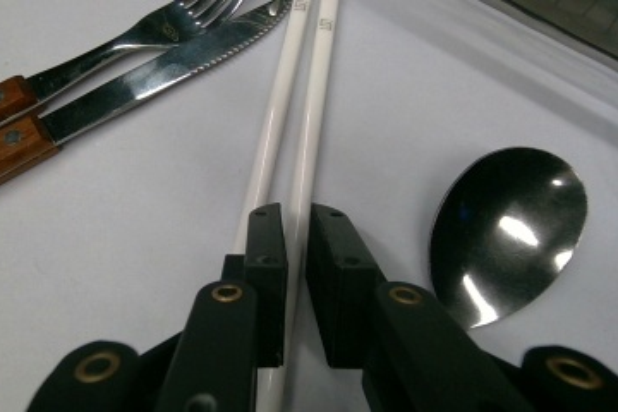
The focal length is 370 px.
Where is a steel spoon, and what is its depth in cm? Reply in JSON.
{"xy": [510, 215], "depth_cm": 9.7}
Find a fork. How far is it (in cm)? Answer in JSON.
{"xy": [181, 21], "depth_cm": 14.1}
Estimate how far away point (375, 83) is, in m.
0.132
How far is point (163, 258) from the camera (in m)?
0.111
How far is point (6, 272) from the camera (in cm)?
11.2
